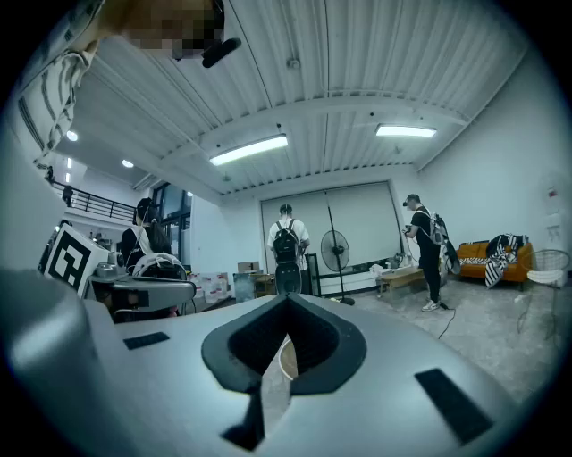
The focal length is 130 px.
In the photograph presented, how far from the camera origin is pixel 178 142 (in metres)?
1.517

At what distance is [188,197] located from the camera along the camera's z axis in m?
4.308

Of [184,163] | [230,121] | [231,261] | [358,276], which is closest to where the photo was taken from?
[230,121]

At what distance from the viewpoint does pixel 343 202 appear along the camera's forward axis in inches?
124.44

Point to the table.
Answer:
(275, 404)

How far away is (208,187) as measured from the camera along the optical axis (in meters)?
2.991

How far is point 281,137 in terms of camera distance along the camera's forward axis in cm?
151.1

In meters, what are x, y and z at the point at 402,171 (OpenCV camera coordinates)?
(2.977, -1.459, 2.713)

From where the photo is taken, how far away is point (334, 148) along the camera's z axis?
2.258 meters

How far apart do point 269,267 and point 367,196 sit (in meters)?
3.003

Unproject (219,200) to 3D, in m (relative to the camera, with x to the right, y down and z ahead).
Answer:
(-1.845, -0.763, 3.434)

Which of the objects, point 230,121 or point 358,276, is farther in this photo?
point 358,276

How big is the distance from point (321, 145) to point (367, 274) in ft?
9.334

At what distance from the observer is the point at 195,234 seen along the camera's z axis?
3586 mm

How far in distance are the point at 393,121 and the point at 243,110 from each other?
7.489 ft

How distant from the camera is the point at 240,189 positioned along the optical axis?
11.164 ft

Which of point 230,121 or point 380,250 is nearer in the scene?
point 230,121

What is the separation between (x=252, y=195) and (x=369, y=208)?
9.692 feet
